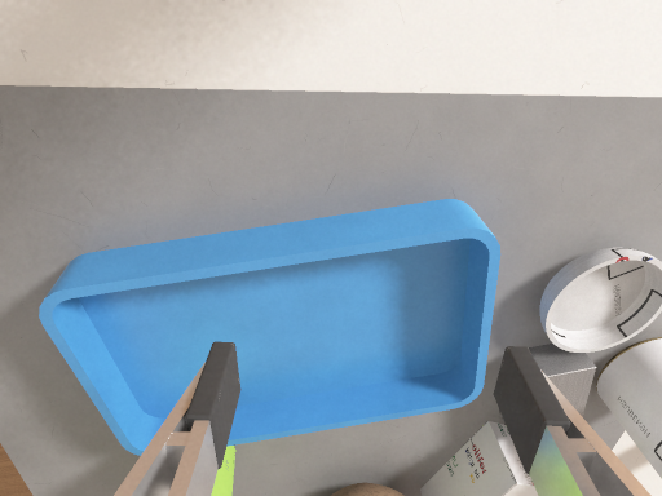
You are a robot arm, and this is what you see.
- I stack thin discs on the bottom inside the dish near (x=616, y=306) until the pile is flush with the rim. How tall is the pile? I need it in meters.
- 0.014 m.
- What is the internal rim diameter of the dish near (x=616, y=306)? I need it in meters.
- 0.073 m.
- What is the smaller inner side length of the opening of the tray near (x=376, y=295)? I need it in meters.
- 0.130 m.
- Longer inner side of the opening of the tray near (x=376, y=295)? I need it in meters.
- 0.220 m.
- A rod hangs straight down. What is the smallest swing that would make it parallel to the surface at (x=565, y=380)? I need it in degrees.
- 89 deg.
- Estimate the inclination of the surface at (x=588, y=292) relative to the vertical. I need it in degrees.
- 90 deg.
